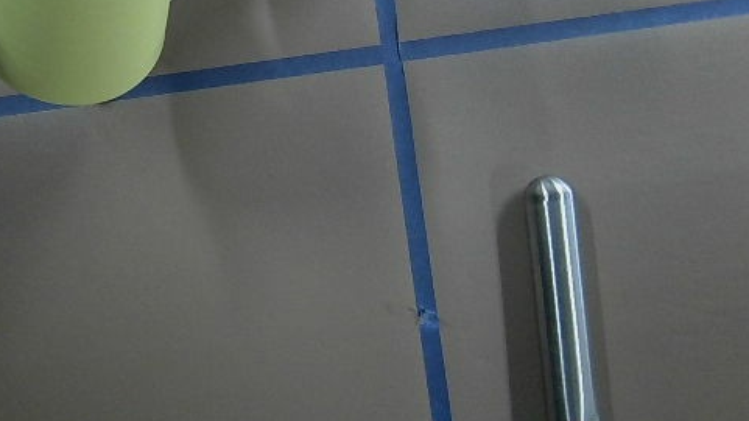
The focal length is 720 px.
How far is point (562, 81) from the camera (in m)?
0.36
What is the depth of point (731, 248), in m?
0.36
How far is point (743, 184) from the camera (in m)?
0.36
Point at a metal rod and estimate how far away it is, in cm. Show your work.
Location: (547, 195)
Opposite edges: (548, 359), (590, 355)
Apparent size = √((590 − 548)² + (359 − 355)²) = 42 px
Actual size ≈ 1.9 cm
Depth = focal length × actual size / apparent size = 720 × 1.9 / 42 = 32.6 cm
